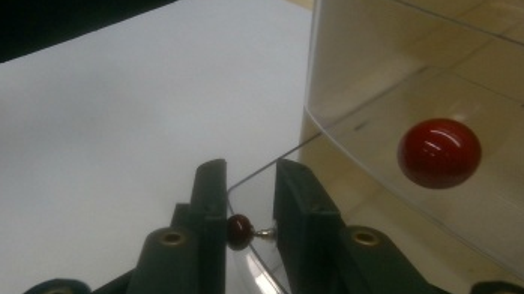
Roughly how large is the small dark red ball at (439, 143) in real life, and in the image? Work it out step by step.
Actual size ≈ 1.7 cm
Endpoints: (439, 119), (439, 188)
Size in pixels = 188 - 119 = 69 px
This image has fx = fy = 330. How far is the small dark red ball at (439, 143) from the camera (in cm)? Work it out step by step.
Depth = focal length * actual size / size in pixels = 330 * 1.7 / 69 = 8.1 cm
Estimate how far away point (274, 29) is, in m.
0.421
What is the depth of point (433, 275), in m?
0.180
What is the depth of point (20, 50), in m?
0.447
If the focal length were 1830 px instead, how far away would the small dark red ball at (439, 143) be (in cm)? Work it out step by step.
Depth = focal length * actual size / size in pixels = 1830 * 1.7 / 69 = 45.1 cm
